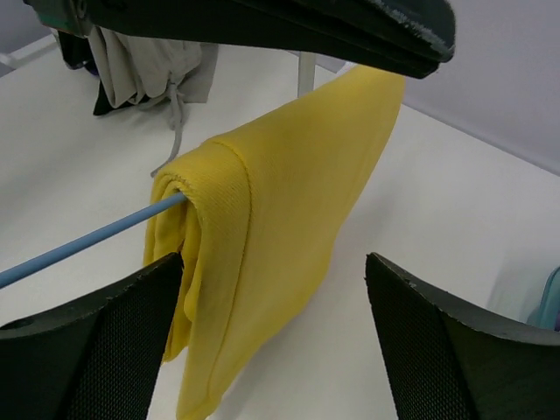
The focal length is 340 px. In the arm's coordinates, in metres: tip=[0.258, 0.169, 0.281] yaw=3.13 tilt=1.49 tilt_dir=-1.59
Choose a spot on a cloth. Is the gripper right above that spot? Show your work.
Cloth: pixel (273, 185)
Where the gripper would land: (263, 374)
Gap right in the image ≈ 0.001 m
Gap up in the image ≈ 0.032 m
Image right, in the arm's axes = (cos(yaw), sin(yaw)) = (cos(3.13), sin(3.13)) = (-1.000, 0.012)
Image up, in the arm's axes = (-sin(yaw), cos(yaw)) = (-0.012, -1.000)
Move = gap right × image right + gap up × image up = 0.001 × (-1.000, 0.012) + 0.032 × (-0.012, -1.000) = (-0.001, -0.032) m
New position = tip + move = (0.258, 0.169) + (-0.001, -0.032) = (0.257, 0.137) m
Length of the move = √((-0.001)² + (-0.032)²) = 0.032 m
Lined up (within 0.02 m)? 0.032 ≥ 0.02, so no
